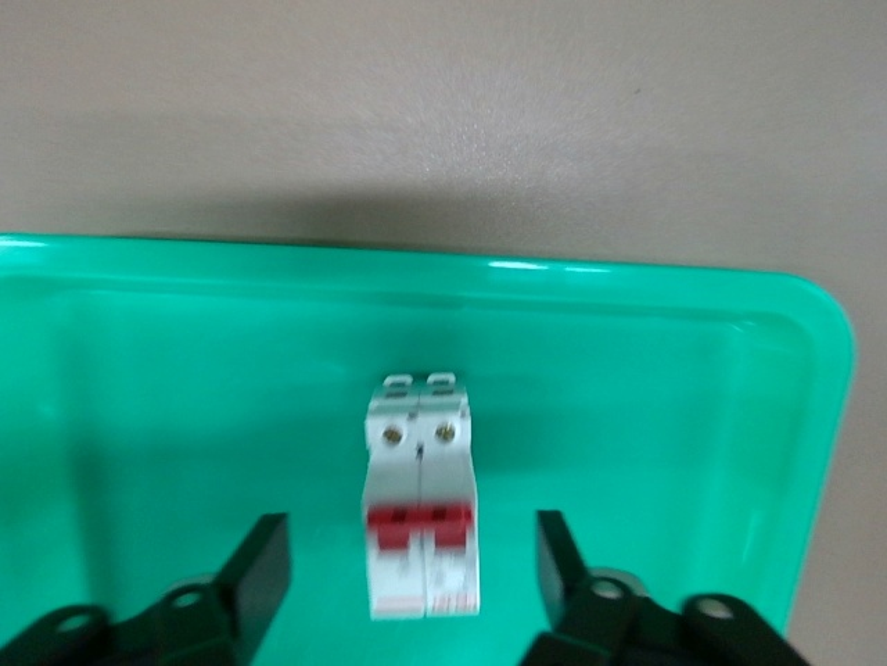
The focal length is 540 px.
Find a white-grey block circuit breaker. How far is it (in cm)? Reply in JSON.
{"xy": [423, 496], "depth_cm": 16.4}
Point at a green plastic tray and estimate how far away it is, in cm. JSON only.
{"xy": [695, 404], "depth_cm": 22.8}
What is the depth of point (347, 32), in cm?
18.8
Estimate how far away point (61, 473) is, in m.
0.223
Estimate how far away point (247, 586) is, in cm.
12.1
